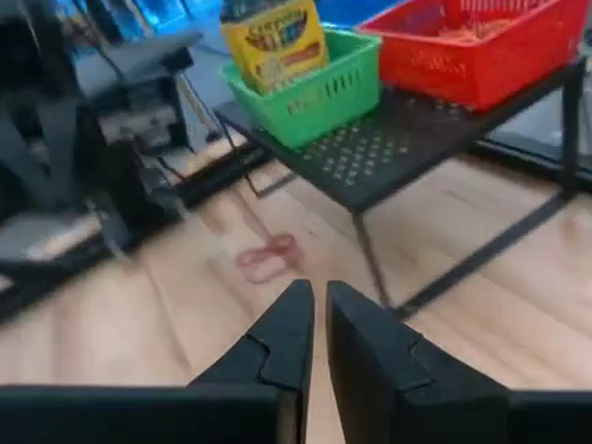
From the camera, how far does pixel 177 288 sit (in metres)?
0.52

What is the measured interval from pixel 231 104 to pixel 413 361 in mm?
507

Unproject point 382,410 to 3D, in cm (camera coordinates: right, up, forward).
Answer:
(1.4, -2.9, 7.0)

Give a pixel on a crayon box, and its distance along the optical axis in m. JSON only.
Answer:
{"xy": [273, 32], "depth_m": 0.391}

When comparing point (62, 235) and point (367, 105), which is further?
point (62, 235)

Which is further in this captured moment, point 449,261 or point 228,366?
point 449,261

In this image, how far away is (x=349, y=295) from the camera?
94 millimetres

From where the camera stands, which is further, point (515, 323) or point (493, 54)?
point (515, 323)

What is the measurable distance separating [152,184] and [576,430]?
675mm

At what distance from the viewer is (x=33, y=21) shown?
24.0cm

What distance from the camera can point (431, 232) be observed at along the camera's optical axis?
449 mm

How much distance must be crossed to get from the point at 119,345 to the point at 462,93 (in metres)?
0.41

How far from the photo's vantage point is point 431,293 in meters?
0.39

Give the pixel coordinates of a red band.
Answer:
[268, 257]

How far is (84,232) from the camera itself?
0.72 metres

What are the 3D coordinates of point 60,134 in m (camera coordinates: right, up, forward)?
(-0.127, 0.047, 0.236)

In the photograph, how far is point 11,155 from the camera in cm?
22.5

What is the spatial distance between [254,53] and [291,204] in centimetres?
22.3

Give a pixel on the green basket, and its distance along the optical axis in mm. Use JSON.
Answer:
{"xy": [319, 87], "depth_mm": 353}

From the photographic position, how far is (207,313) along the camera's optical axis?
0.47 meters
